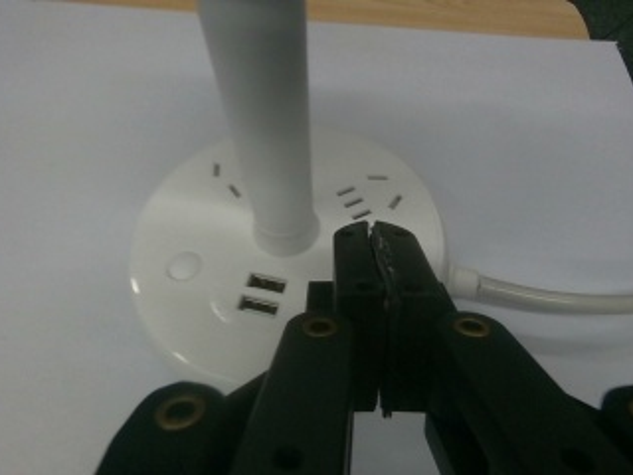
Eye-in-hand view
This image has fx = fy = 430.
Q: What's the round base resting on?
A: It's on a plain white sheet or board, with a wood-coloured surface showing at the top edge.
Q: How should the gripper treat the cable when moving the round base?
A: Leave it slack and don't pull on it, since that could strain the joint where it enters the base.
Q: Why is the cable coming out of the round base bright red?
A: It isn't red; the cable is white or light grey.
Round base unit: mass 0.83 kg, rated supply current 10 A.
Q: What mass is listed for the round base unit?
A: 0.83 kg
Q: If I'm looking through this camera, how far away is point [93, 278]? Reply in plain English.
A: Maybe 186 mm.
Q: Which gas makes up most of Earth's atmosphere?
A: Nitrogen
